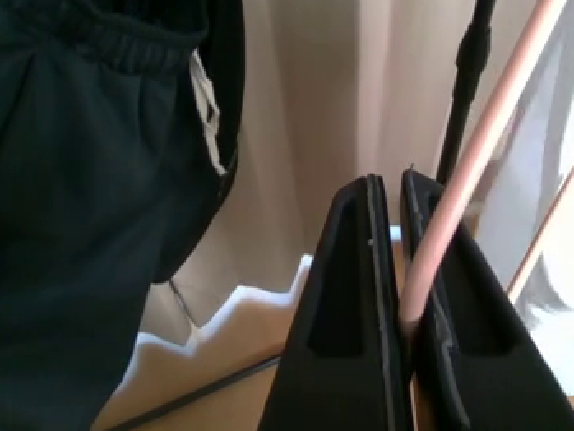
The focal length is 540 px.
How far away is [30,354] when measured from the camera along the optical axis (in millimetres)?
387

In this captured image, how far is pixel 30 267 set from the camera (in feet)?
1.172

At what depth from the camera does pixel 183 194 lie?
1.634 ft

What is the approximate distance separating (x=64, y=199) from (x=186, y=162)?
0.140 metres

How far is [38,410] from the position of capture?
0.403m

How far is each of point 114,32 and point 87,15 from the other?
0.060ft

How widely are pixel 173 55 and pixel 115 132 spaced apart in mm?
66

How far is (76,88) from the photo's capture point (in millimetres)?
341

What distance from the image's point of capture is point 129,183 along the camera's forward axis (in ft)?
1.309

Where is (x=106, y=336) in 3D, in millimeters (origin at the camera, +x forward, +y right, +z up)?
(452, -146, -99)

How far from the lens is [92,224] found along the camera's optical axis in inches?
15.16

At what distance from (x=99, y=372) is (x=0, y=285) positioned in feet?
0.485

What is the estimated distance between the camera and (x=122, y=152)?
0.381 metres

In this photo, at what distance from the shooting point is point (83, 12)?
321 millimetres

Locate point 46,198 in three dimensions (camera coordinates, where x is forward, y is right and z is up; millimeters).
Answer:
(346, -147, 10)

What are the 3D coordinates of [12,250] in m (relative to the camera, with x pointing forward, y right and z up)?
(0.342, -0.166, -0.022)

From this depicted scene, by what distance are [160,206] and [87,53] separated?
15.2 cm
